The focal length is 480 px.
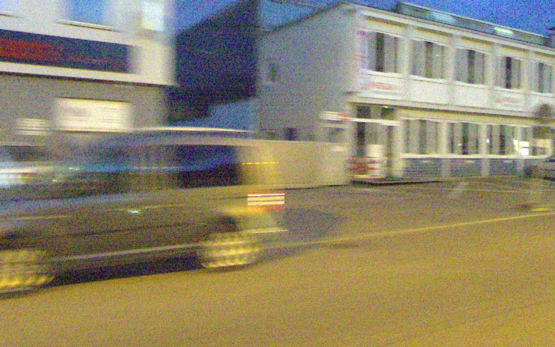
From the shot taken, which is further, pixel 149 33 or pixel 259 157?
pixel 149 33

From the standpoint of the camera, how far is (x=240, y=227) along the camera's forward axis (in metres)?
6.38

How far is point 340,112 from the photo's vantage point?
1877 centimetres

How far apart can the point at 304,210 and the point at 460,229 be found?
3.40 m

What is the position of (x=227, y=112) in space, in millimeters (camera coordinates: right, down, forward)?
(-2851, -3379, 27122)

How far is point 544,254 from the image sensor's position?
768cm

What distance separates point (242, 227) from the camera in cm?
637

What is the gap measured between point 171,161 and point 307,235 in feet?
10.7

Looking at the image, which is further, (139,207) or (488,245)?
(488,245)

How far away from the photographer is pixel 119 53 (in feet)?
45.4

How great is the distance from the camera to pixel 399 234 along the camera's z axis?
9518mm

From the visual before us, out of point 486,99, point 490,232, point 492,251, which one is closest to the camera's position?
point 492,251

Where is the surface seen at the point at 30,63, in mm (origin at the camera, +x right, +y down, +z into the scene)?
(-6700, -2874, 12620)

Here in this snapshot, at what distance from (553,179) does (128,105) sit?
20.9 metres

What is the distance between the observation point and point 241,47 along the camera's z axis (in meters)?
25.6

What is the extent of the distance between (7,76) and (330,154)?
11.3 m

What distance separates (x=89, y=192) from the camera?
5.39 m

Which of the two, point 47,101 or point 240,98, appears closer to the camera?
point 47,101

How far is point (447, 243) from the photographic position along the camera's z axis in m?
8.65

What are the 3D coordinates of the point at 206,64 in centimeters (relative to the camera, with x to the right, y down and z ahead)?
(-444, -647, 2928)

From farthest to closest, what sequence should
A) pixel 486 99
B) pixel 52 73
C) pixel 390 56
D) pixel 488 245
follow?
pixel 486 99 → pixel 390 56 → pixel 52 73 → pixel 488 245

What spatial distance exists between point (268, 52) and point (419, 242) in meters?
16.7

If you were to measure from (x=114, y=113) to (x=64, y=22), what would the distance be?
2.81 m
